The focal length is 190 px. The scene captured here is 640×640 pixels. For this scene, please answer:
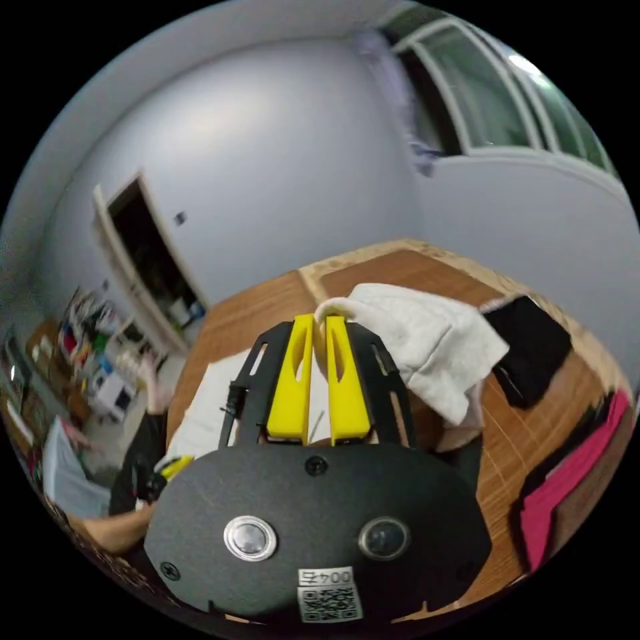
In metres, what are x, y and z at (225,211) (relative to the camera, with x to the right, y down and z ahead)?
(-0.940, -1.139, 1.525)

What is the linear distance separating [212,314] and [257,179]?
4.388ft

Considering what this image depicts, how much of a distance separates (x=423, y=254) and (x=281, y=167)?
4.944 ft

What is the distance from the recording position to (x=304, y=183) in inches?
59.18

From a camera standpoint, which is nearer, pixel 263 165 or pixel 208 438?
pixel 208 438

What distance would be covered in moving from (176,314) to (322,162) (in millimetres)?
3406

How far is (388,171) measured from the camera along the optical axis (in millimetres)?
1498

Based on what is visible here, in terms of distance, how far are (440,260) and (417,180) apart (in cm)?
137.3

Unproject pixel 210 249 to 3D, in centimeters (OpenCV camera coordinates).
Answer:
(-117.7, -81.3, 172.7)

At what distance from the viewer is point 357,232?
1867 millimetres

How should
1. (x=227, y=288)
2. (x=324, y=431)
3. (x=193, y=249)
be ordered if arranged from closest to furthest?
(x=324, y=431)
(x=193, y=249)
(x=227, y=288)

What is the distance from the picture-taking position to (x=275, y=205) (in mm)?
1588

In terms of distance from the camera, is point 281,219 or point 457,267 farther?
point 281,219

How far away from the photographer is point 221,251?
1.76 metres

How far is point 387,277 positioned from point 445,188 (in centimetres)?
136.1

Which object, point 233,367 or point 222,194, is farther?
point 222,194

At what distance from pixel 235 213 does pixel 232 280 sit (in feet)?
2.48

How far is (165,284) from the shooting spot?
8.825 ft

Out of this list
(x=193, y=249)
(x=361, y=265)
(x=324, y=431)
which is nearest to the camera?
(x=324, y=431)

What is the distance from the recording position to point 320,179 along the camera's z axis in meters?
1.50

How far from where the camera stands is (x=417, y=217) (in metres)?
1.81

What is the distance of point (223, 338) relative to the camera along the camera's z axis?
101.8 centimetres

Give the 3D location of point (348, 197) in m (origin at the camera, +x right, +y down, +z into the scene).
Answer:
(0.307, -1.307, 1.634)
